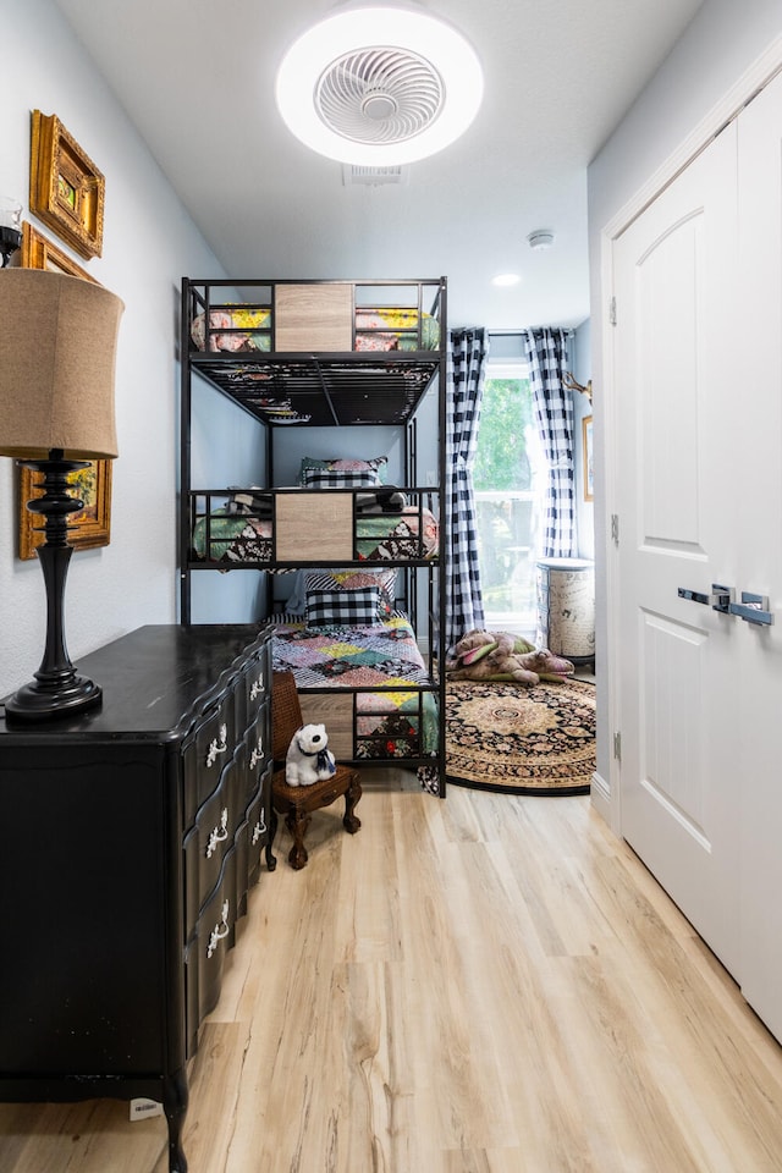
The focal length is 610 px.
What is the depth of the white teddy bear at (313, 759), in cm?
219.9
